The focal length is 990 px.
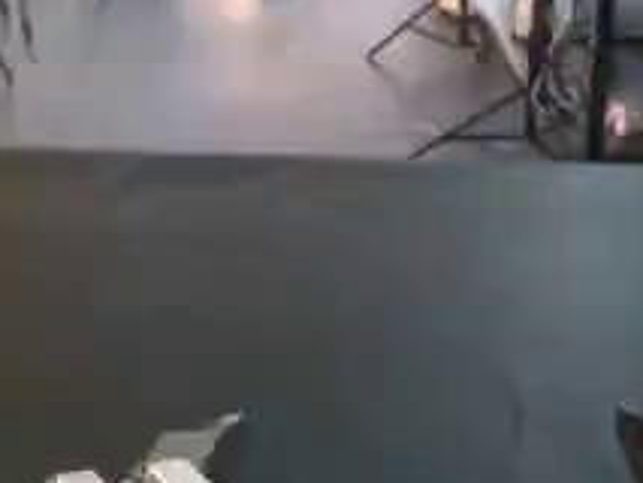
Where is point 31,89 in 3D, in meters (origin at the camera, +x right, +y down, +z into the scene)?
(-0.990, -0.526, 3.439)

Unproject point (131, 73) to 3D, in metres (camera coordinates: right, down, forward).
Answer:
(-0.678, -0.604, 3.578)

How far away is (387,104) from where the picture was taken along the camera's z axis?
3.18 m

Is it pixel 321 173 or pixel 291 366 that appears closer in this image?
pixel 291 366

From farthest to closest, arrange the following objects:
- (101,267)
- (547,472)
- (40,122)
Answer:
1. (40,122)
2. (101,267)
3. (547,472)

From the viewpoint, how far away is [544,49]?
2.37 m

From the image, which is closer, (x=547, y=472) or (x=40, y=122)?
(x=547, y=472)

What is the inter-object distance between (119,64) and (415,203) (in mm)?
3252

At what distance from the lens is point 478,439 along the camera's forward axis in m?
0.38

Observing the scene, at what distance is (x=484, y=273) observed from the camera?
49.1 centimetres

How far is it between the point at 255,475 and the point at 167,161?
305 millimetres

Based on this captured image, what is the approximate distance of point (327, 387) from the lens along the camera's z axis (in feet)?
1.36

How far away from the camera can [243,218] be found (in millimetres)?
551

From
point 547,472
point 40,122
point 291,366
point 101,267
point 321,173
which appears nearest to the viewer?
point 547,472

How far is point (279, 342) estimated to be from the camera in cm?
44.5

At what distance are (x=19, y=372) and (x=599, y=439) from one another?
244 millimetres

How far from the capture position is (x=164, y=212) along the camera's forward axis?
56.3cm

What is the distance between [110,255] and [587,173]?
0.28 metres

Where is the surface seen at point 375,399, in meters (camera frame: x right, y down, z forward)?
(0.023, 0.064, 0.405)

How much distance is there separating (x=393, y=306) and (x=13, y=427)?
0.17 meters

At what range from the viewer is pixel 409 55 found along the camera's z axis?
3645 millimetres

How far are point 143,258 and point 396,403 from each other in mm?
177

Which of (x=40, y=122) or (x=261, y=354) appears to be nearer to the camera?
(x=261, y=354)
